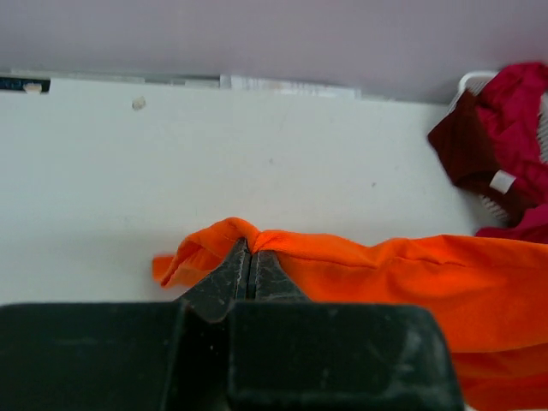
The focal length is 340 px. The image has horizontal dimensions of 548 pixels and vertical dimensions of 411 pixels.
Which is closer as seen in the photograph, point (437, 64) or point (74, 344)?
point (74, 344)

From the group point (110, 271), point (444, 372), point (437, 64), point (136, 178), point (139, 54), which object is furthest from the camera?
point (437, 64)

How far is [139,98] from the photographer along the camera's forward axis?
2.056ft

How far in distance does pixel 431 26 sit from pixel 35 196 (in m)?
0.763

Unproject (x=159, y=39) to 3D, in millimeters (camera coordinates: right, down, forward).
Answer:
(-196, -307, 605)

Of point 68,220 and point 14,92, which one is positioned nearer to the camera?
point 68,220

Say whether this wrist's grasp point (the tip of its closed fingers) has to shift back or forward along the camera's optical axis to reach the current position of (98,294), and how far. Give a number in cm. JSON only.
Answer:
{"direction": "forward", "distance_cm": 32.7}

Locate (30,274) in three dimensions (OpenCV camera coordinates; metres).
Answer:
(-0.333, 0.092, 0.467)

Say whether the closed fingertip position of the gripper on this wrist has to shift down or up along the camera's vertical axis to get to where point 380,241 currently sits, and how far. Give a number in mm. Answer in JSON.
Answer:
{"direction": "down", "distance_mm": 44}

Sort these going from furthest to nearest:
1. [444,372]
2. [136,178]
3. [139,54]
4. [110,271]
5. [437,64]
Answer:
[437,64] → [139,54] → [136,178] → [110,271] → [444,372]

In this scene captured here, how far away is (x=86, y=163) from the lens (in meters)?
0.552

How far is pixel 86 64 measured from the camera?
0.631 meters

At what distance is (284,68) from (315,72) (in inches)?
2.75

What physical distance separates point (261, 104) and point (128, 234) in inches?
14.24

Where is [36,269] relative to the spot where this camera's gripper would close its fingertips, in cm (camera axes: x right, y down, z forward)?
(-32.2, 6.9, 32.2)

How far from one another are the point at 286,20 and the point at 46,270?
1.855 ft

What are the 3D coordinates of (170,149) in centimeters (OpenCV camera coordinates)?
(-17.2, -10.5, 59.6)

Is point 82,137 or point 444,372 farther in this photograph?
point 82,137

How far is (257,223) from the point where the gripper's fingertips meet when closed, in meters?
0.424

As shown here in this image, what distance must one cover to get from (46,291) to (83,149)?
0.236 meters

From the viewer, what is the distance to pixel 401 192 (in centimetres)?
66.7

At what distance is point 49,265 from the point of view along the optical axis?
477 millimetres

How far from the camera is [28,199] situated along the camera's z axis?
0.508 m

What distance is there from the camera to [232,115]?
25.82 inches

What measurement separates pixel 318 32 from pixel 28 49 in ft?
1.713

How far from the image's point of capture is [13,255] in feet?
1.549

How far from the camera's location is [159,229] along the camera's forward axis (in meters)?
0.533
